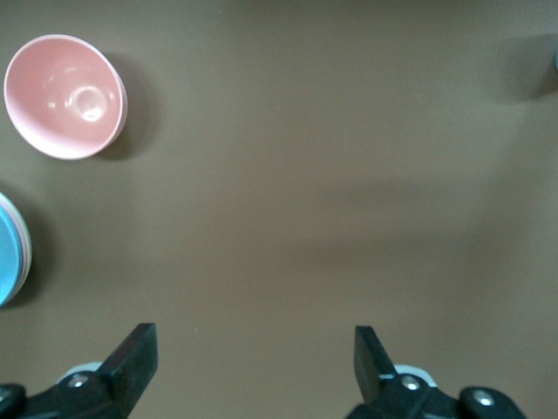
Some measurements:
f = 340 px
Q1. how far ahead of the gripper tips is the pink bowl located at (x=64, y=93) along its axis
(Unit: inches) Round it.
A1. It's 11 inches.

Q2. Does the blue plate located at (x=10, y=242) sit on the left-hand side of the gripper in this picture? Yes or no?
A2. yes

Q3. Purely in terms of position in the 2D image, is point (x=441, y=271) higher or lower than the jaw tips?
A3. Point (x=441, y=271) is higher in the 2D image.

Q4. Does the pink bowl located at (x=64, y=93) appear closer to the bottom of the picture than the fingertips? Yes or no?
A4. No.

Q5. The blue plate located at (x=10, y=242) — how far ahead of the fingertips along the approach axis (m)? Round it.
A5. 0.28 meters forward.

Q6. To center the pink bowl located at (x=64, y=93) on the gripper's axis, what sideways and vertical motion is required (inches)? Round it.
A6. Move the gripper 10 inches left and 7 inches up.

